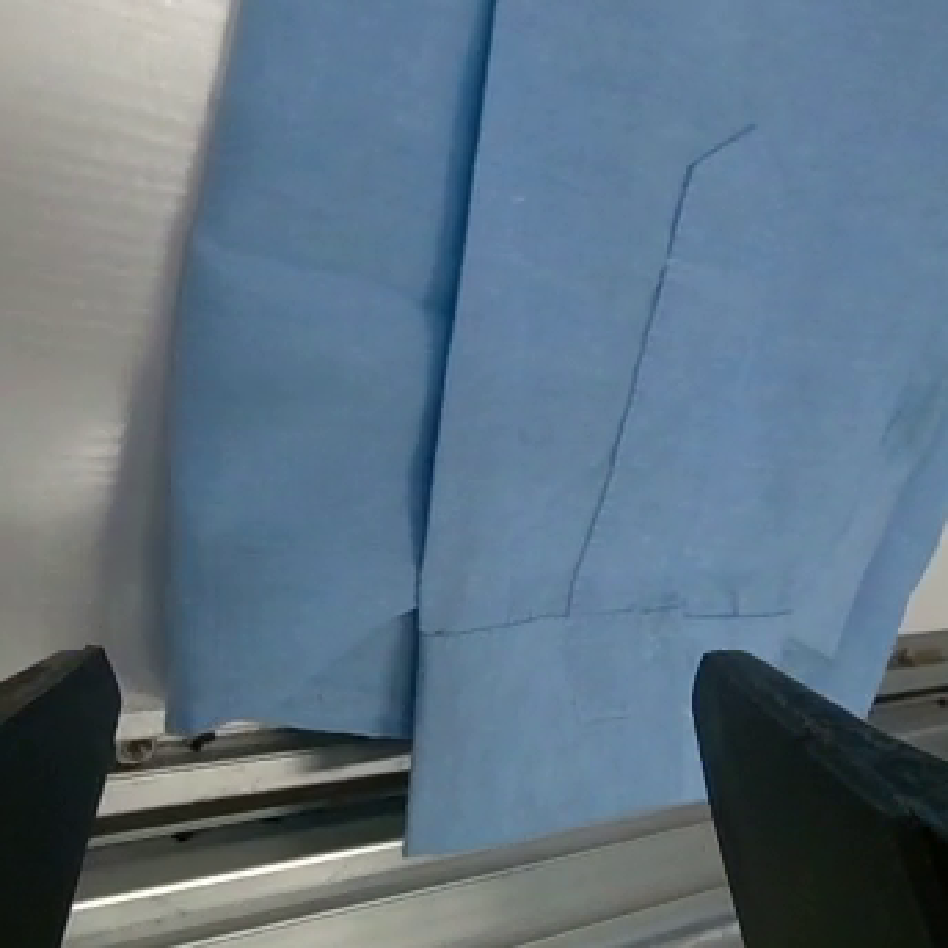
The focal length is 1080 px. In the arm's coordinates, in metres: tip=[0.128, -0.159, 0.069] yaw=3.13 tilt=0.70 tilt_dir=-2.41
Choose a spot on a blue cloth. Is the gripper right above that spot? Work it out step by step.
Blue cloth: at (676, 188)
Spot straight below the gripper: (233, 522)
Error right in the picture ≈ 0.104 m
Error up in the picture ≈ 0.051 m
Picture right, in the arm's axes = (cos(yaw), sin(yaw)) = (cos(3.13), sin(3.13)) = (-1.000, 0.012)
Picture up, in the arm's axes = (-sin(yaw), cos(yaw)) = (-0.012, -1.000)
Move = error right · picture right + error up · picture up = 0.104 · (-1.000, 0.012) + 0.051 · (-0.012, -1.000) = (-0.105, -0.050) m
Goal = tip + move = (0.128, -0.159) + (-0.105, -0.050) = (0.023, -0.209) m
Length of the move = √((-0.105)² + (-0.050)²) = 0.116 m
Lined up (within 0.02 m)? 0.116 ≥ 0.02, so no
